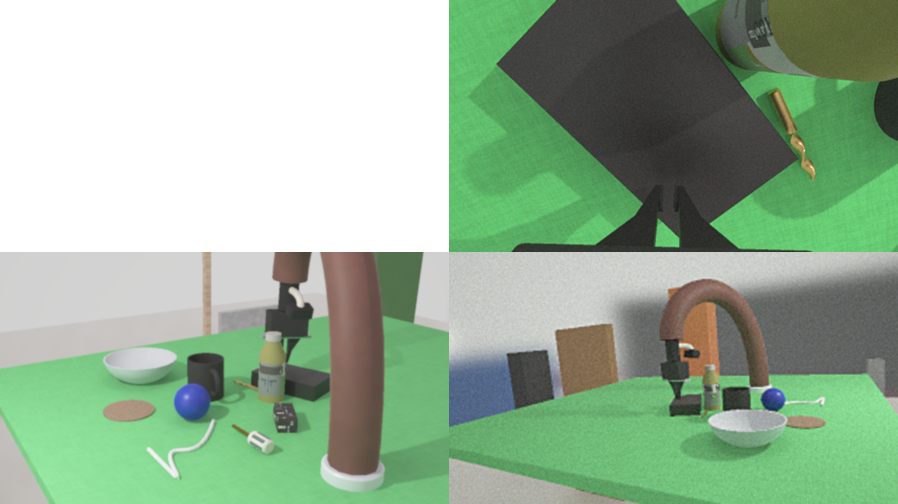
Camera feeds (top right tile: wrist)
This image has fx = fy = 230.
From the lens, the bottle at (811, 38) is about 6.0cm away.
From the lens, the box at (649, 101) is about 12.6cm away.
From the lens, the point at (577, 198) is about 18.0cm away.
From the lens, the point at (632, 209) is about 18.4cm away.
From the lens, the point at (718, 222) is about 18.9cm away.
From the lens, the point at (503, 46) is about 14.9cm away.
